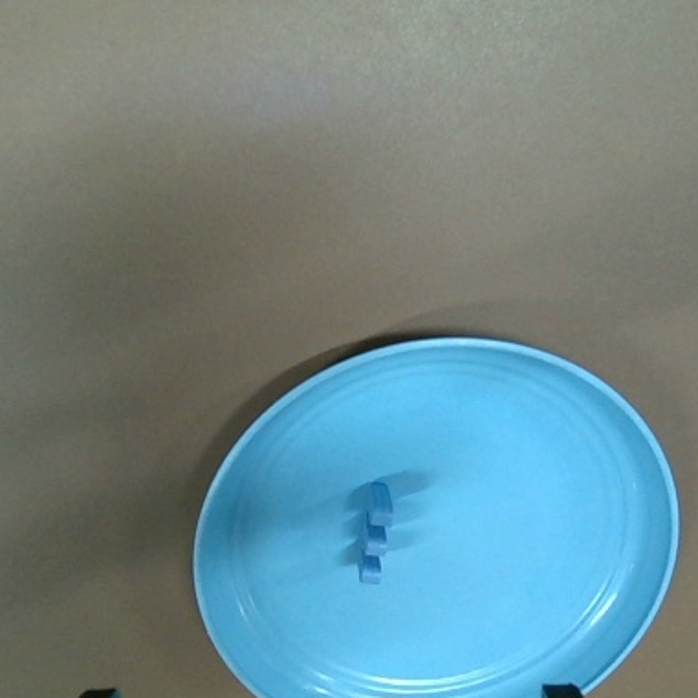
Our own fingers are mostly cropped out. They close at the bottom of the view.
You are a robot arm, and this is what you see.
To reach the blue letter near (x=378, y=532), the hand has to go right.
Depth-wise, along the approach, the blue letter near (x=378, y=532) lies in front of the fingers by 0.120 metres.
